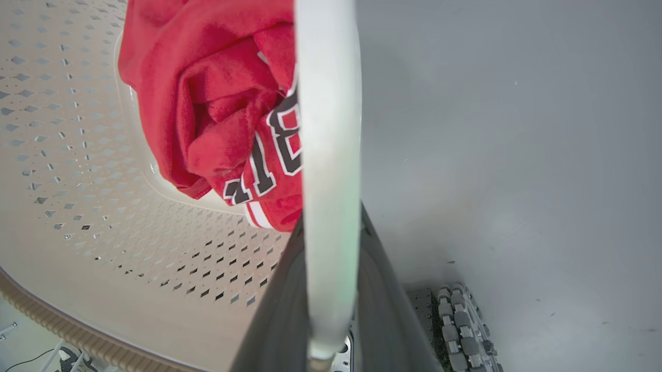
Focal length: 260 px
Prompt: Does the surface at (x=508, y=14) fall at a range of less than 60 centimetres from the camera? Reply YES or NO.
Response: YES

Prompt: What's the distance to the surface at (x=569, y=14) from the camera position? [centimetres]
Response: Approx. 31.2 centimetres

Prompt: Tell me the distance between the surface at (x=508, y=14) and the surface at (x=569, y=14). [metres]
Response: Approx. 0.078 metres

